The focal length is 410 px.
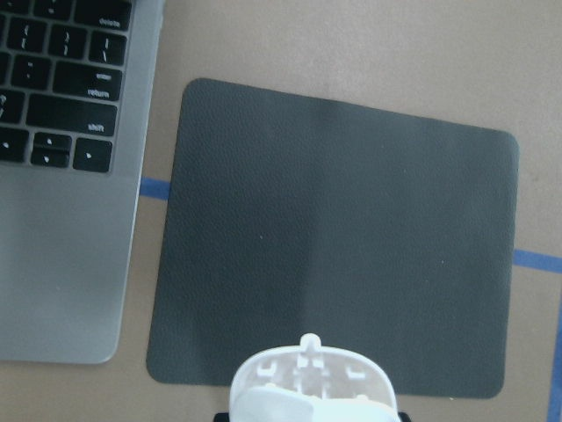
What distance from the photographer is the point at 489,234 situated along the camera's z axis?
0.247m

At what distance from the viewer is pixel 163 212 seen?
0.215 meters

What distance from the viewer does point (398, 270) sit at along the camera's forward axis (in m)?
0.235

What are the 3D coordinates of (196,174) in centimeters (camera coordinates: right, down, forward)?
(-4.5, -2.0, 21.7)

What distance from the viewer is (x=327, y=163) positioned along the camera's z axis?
23.1 cm

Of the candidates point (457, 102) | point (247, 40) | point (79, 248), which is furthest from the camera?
point (457, 102)

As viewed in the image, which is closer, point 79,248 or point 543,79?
point 79,248

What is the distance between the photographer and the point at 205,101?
22.1 cm

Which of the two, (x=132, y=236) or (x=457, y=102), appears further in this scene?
(x=457, y=102)

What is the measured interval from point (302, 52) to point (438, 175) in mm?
108

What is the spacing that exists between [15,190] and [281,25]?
0.165 meters

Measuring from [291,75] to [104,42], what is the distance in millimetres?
99

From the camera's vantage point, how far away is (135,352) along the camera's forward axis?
0.679 ft

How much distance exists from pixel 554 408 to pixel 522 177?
144 mm

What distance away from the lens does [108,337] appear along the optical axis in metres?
0.203

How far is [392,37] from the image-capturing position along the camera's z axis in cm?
24.3

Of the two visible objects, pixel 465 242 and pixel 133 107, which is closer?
pixel 133 107

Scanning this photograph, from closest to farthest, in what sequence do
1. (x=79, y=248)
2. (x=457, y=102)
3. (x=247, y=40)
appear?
(x=79, y=248)
(x=247, y=40)
(x=457, y=102)

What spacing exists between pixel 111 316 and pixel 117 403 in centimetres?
4.3

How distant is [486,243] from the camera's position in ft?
0.808

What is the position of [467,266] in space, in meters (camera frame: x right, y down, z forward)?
(0.111, 0.032, 0.243)

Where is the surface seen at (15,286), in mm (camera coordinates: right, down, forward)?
(-128, 36, 196)

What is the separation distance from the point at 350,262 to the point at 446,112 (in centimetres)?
10.9
